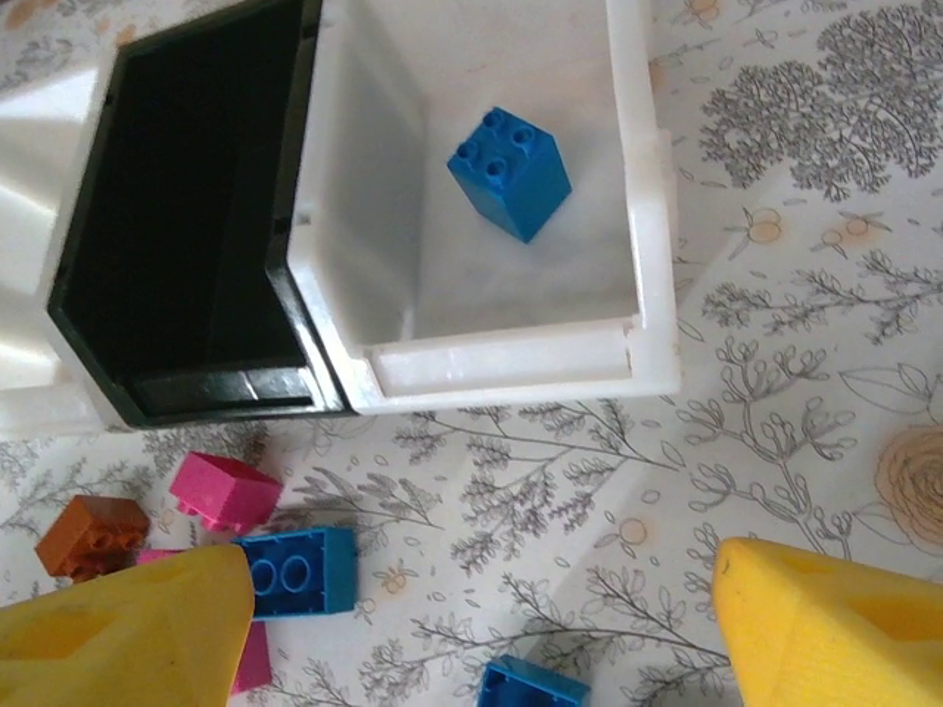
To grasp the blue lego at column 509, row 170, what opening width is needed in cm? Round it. 5 centimeters.
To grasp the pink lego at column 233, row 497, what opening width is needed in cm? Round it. 4 centimeters.
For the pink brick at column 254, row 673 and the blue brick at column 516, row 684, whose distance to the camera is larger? The pink brick.
